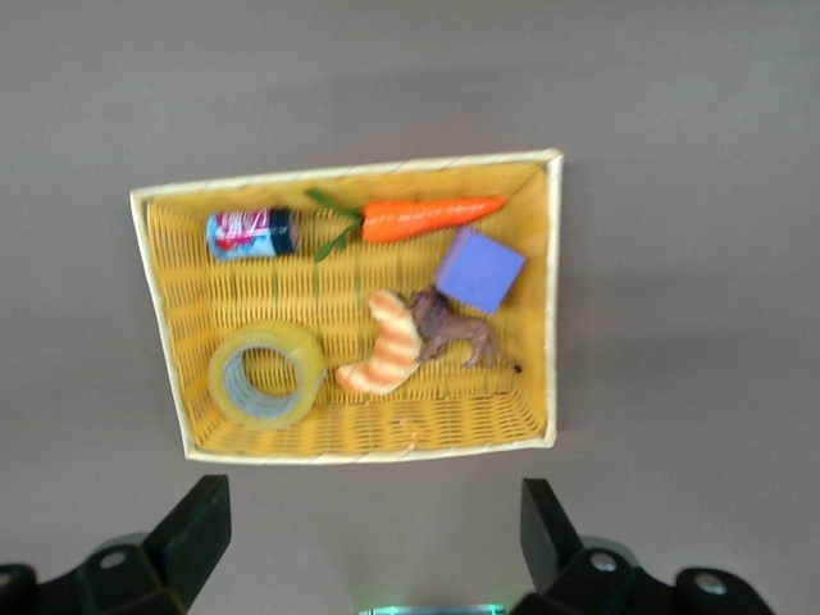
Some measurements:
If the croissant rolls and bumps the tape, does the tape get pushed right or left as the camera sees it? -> Left.
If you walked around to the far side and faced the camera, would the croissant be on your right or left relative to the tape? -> Left.
